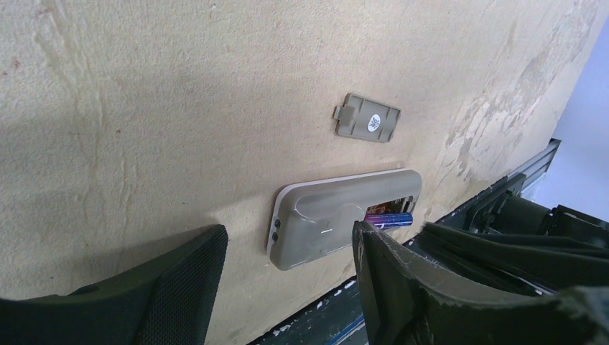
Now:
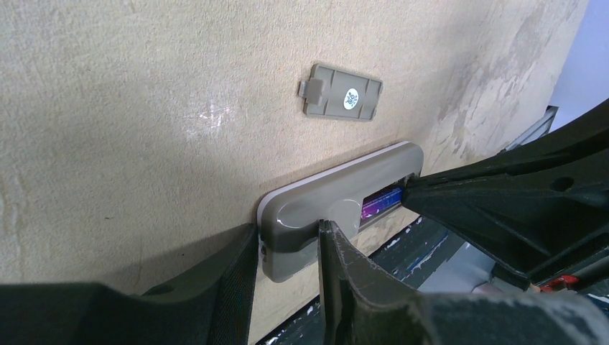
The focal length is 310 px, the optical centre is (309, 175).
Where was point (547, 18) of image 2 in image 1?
[552, 59]
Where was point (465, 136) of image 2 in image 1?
[469, 162]
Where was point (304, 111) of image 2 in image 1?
[336, 131]
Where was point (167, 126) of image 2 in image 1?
[236, 135]
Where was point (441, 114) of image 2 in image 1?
[449, 140]
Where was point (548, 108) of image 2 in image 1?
[551, 140]
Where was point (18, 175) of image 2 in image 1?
[135, 164]
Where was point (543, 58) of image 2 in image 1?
[547, 95]
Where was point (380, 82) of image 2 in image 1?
[399, 110]
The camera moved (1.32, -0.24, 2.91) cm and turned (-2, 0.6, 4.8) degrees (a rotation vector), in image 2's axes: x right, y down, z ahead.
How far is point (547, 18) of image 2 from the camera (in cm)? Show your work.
Match in image 1: (552, 59)
Lens distortion: small
Without the rotation = (552, 59) rotated by (2, -0.6, -4.8) degrees = (539, 27)
Parallax in y = 27 - 18 = 9 px, too small to triangulate
Estimated depth: about 36.2 cm
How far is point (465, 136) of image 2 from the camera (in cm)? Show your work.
Match in image 1: (469, 162)
Lens distortion: small
Without the rotation = (469, 162) rotated by (2, -0.6, -4.8) degrees = (463, 138)
Parallax in x = 463 - 465 = -2 px, too small to triangulate
Estimated depth: about 31.3 cm
